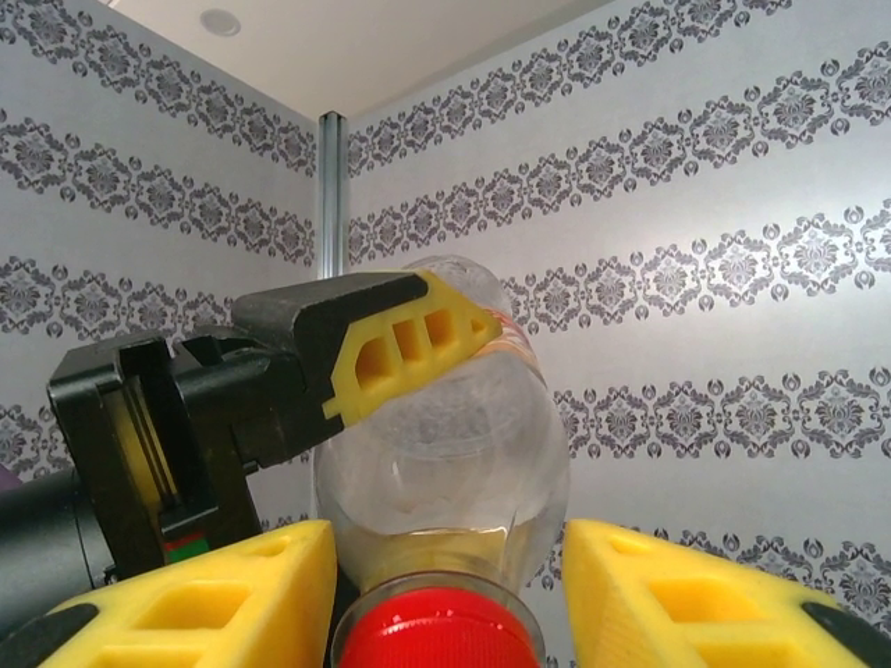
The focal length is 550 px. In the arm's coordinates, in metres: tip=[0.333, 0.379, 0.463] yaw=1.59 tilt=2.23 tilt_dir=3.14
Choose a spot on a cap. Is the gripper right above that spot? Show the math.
Cap: at (437, 626)
Spot straight below the gripper: (450, 561)
Gap right in the image ≈ -0.002 m
Gap up in the image ≈ -0.019 m
Image right, in the arm's axes = (cos(yaw), sin(yaw)) = (cos(1.59), sin(1.59)) = (-0.019, 1.000)
Image up, in the arm's axes = (-sin(yaw), cos(yaw)) = (-1.000, -0.019)
Move = gap right * image right + gap up * image up = -0.002 * (-0.019, 1.000) + (-0.019) * (-1.000, -0.019) = (0.019, -0.002) m
Goal = tip + move = (0.333, 0.379) + (0.019, -0.002) = (0.352, 0.377) m
Length of the move = sqrt(0.019^2 + (-0.002)^2) = 0.019 m
Lined up (within 0.02 m)? 0.019 < 0.02, so yes
